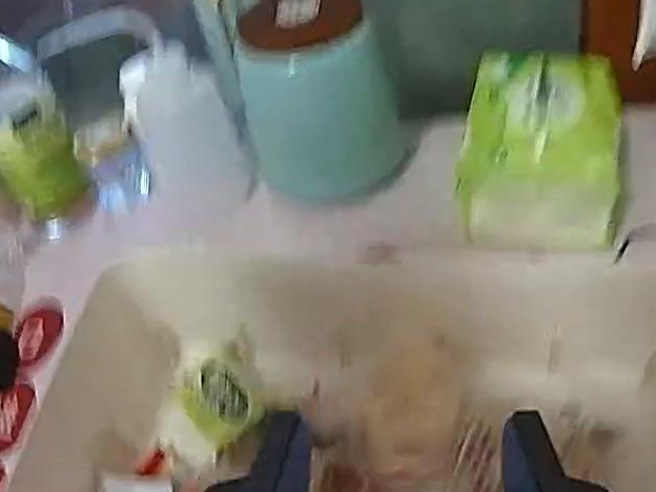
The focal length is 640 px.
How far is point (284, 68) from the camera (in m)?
0.39
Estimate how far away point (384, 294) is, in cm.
32.7
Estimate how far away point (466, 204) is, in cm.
41.2
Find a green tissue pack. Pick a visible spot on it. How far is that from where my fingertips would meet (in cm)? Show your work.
Where the fingertips would meet: pixel (408, 438), depth ≈ 12.9 cm
Green tissue pack: pixel (538, 176), depth ≈ 37.6 cm
Forward = object depth - fingertip depth = 37.6 - 12.9 = 24.7 cm
Right of the fingertips ≈ 7.9 cm
Down from the fingertips ≈ -8.7 cm
Total distance = sqrt(forward^2 + right^2 + down^2) = sqrt(24.7^2 + 7.9^2 + (-8.7)^2) = 27.4 cm
